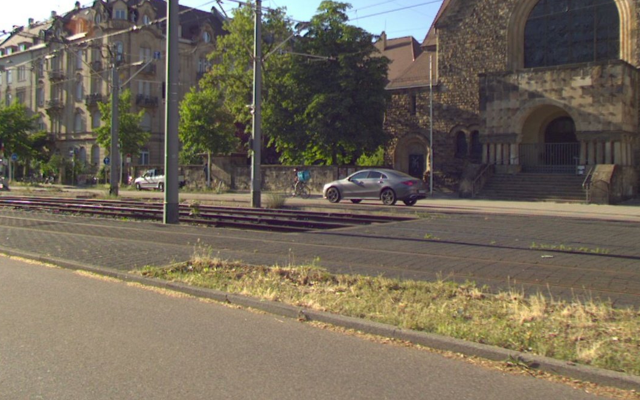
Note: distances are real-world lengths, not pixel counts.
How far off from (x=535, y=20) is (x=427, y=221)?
1012 inches

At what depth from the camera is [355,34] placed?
38575mm

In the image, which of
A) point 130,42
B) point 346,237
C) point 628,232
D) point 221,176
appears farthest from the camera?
point 130,42

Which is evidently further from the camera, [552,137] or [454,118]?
[454,118]

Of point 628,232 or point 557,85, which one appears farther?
point 557,85

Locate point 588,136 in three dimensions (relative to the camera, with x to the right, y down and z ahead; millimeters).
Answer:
(13529, -3161, 30851)

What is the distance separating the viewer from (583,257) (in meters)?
9.32

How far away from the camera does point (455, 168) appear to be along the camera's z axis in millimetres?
39278

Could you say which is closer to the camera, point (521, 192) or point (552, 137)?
point (521, 192)

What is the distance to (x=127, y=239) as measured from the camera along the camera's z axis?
36.4 feet

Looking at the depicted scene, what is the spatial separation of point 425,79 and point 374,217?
25953 mm

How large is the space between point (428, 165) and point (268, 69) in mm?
14290

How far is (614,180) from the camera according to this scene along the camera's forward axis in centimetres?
2882

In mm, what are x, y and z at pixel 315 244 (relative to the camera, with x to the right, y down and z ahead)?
(-80, 730, 10509)

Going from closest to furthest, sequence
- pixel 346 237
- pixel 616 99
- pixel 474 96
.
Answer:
pixel 346 237, pixel 616 99, pixel 474 96

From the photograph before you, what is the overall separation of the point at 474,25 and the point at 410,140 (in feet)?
27.5

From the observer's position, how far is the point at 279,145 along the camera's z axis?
38.2 m

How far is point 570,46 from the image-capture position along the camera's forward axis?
3524 cm

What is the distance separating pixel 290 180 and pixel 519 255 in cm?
3053

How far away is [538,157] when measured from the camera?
35.4m

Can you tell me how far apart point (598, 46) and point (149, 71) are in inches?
1845

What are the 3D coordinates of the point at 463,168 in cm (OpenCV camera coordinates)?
(915, -197, 3899)

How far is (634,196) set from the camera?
32.0 metres
